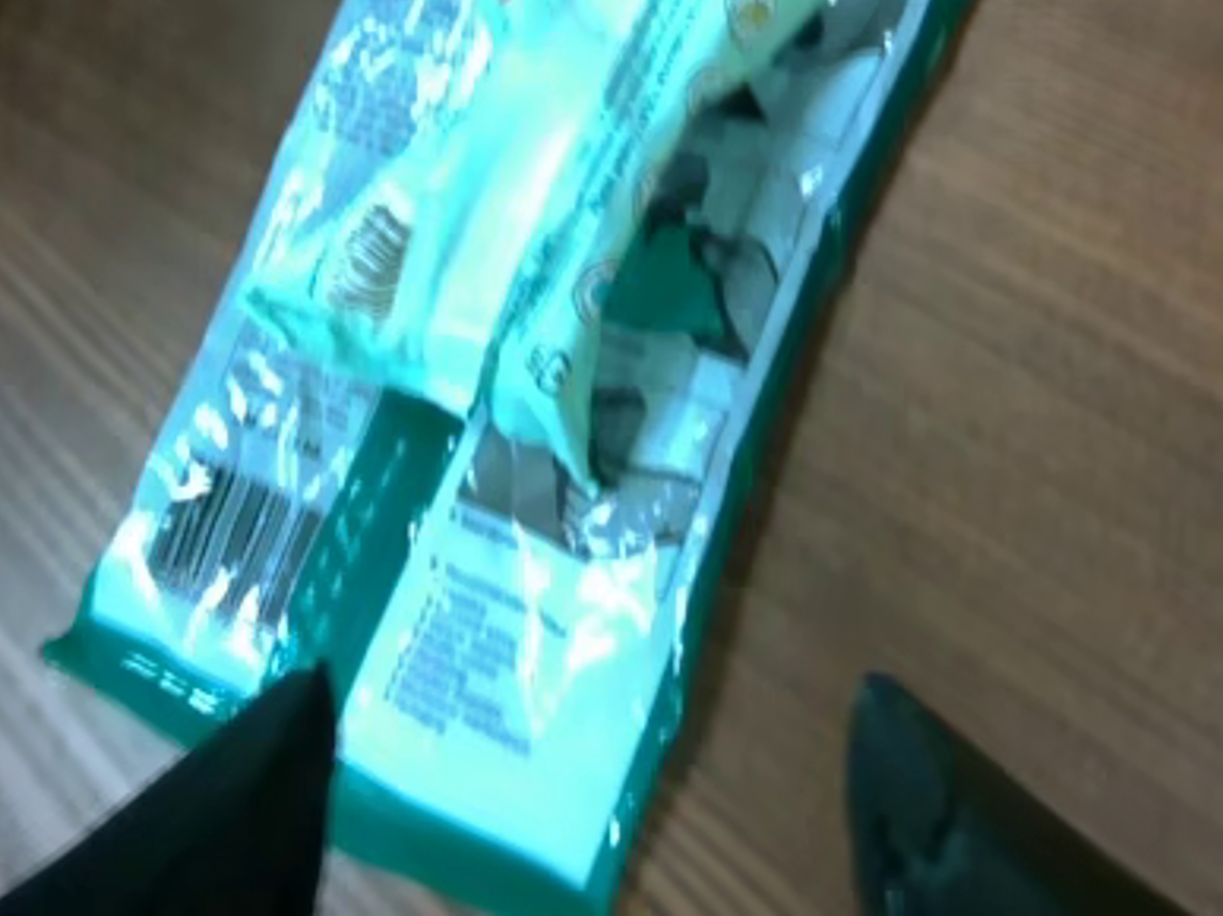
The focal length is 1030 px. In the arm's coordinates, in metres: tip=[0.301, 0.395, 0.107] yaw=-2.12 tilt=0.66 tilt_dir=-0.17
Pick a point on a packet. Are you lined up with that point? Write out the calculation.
Packet: pixel (428, 285)
Going straight down, the gripper lands at: (754, 618)
Gap right in the image: about -0.053 m
Gap up in the image: about 0.061 m
Image right, in the arm's axes = (cos(yaw), sin(yaw)) = (cos(-2.12), sin(-2.12)) = (-0.522, -0.853)
Image up, in the arm's axes = (-sin(yaw), cos(yaw)) = (0.853, -0.522)
Move = gap right * image right + gap up * image up = -0.053 * (-0.522, -0.853) + 0.061 * (0.853, -0.522) = (0.080, 0.013) m
Goal = tip + move = (0.301, 0.395) + (0.080, 0.013) = (0.381, 0.408) m
Distance to move = sqrt(0.080^2 + 0.013^2) = 0.081 m
Lined up (within 0.02 m)? 0.081 >= 0.02, so no
